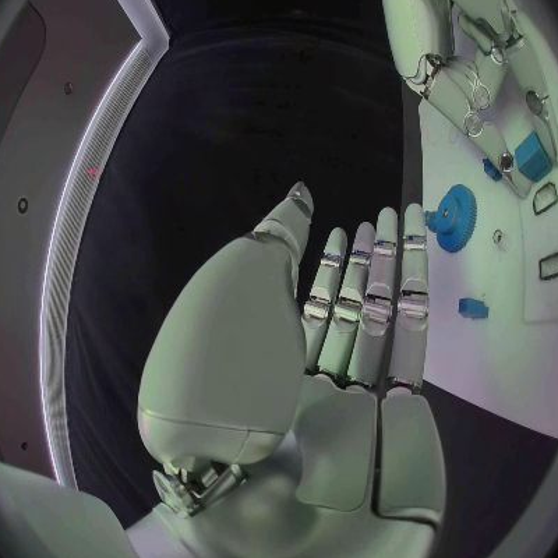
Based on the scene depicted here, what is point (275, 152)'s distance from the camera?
23.28 inches

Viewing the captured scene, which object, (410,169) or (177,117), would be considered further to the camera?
(177,117)

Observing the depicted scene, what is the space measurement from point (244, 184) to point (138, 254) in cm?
49.6

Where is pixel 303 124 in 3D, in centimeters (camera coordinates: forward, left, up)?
(58.5, -8.9, 44.0)

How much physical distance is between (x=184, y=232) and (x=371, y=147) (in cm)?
70.4

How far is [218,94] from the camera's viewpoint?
0.653m

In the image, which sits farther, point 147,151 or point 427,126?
point 147,151

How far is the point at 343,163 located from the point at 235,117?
1.466 ft

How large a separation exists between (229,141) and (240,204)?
22.5cm

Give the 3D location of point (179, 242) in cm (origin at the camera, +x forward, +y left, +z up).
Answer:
(62.1, 36.0, 10.3)

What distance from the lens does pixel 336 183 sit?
0.554m

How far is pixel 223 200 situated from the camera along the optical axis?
1.985ft

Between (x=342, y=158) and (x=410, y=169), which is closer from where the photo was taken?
(x=410, y=169)

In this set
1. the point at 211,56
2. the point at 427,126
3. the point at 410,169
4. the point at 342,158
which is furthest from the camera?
the point at 211,56

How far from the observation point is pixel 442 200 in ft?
0.540

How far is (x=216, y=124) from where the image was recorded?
63.6cm

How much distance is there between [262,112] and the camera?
2.009 feet

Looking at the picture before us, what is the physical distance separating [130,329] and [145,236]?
0.320 m

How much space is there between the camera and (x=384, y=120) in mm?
544

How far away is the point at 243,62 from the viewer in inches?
25.86

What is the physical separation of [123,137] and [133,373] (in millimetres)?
990

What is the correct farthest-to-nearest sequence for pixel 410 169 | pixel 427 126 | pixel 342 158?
pixel 342 158 > pixel 410 169 > pixel 427 126

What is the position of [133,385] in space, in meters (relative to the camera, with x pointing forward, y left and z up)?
(0.612, 0.609, -0.373)
